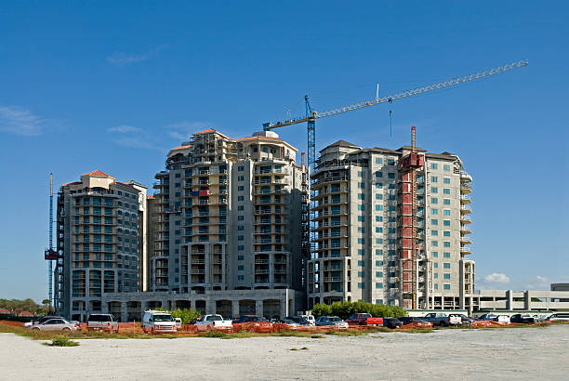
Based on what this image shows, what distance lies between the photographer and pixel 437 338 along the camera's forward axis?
66312 mm

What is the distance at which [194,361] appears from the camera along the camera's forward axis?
1548 inches

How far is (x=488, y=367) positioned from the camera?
36.8 meters

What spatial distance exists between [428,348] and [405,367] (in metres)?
15.0

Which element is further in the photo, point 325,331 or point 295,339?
point 325,331

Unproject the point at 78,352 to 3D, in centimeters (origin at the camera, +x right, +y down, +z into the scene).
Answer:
(-1329, 1047, 4447)

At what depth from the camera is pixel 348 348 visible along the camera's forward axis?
168ft

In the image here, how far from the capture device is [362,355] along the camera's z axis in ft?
145

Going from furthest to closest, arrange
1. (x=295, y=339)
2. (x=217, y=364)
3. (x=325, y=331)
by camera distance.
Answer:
(x=325, y=331), (x=295, y=339), (x=217, y=364)

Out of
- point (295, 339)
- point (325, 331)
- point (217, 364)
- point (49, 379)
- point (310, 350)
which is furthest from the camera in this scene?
point (325, 331)

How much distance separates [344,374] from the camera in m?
33.0

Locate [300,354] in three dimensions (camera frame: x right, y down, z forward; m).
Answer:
(1.04, 10.53, 44.22)

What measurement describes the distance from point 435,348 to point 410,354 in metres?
7.49

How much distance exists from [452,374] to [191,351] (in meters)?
19.4

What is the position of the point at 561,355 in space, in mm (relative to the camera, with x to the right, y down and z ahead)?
(18079, 10787, 45031)

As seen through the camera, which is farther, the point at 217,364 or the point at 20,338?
the point at 20,338

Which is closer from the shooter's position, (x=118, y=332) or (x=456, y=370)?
(x=456, y=370)

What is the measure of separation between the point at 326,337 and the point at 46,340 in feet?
81.8

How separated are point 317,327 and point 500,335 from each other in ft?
65.4

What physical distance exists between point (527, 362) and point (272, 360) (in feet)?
47.9

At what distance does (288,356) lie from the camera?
4281 cm

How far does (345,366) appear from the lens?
3678cm

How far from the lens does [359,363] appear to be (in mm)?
38406
